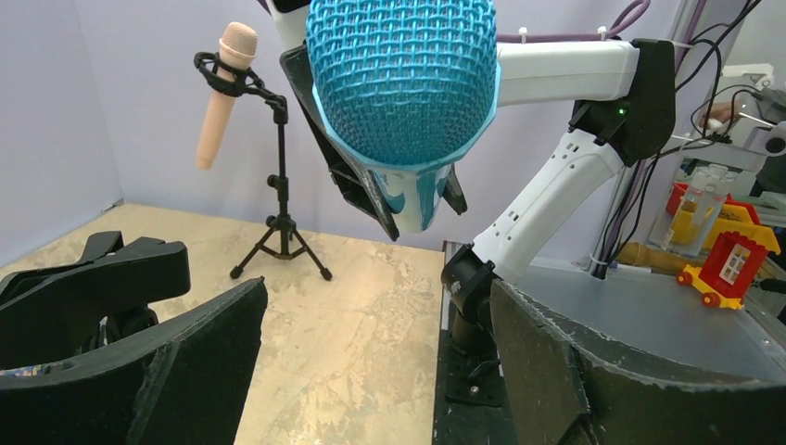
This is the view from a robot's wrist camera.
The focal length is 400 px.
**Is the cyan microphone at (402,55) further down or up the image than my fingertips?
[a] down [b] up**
b

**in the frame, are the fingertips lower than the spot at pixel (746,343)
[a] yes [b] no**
b

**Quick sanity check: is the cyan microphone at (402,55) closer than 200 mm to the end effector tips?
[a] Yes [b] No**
a

